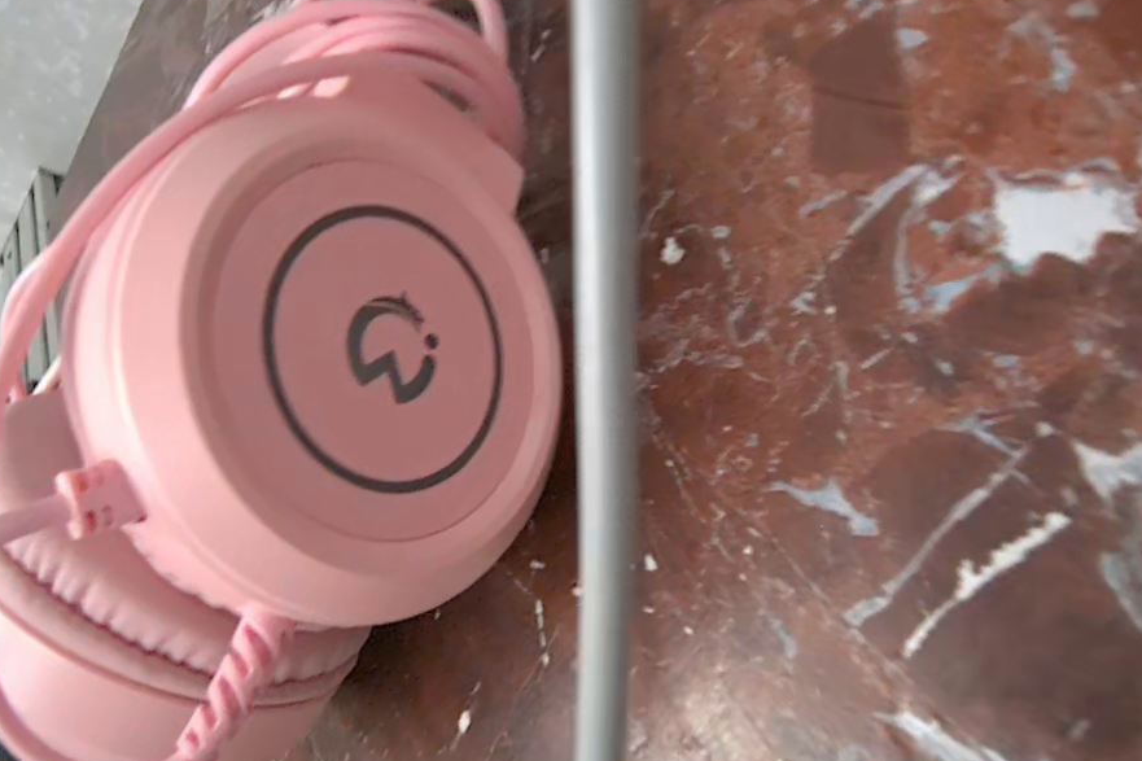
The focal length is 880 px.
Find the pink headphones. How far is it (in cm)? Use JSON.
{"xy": [265, 468], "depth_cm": 15.0}
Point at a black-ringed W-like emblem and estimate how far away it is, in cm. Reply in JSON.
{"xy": [368, 371], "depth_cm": 16.6}
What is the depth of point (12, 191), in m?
0.648
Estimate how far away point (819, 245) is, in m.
0.170
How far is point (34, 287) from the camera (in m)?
0.153
